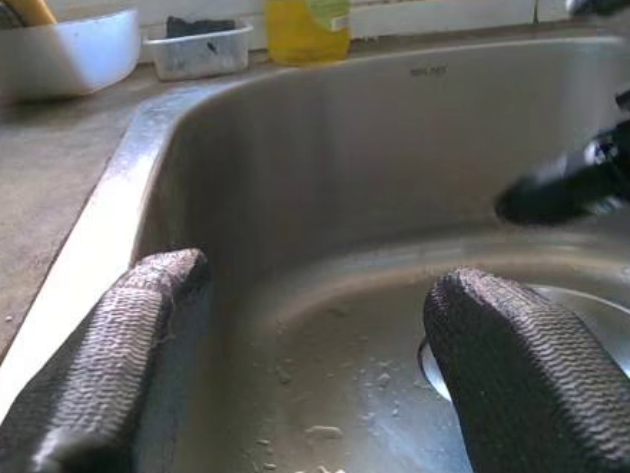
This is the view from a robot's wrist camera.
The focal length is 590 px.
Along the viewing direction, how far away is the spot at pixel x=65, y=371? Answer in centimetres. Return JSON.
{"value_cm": 6.3}
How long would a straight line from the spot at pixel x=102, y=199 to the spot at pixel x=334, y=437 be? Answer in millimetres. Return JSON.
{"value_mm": 227}
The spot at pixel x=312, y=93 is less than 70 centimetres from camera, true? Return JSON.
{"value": true}
